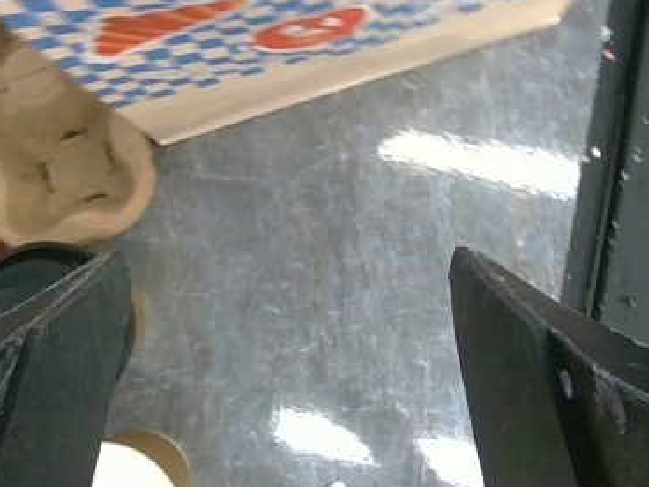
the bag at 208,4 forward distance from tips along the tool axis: 12.3cm
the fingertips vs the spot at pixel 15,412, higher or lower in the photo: higher
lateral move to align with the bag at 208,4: left by 2.9cm
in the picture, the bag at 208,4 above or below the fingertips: above
